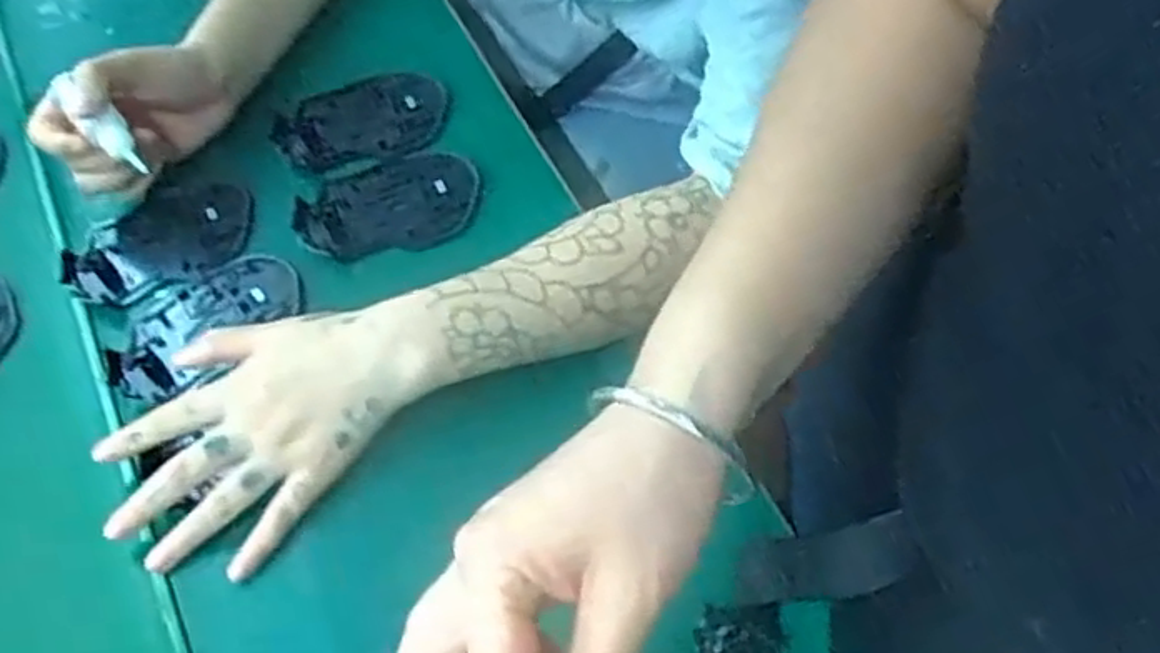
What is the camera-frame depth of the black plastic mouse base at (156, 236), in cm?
62.6
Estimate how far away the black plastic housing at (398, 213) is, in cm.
63.5
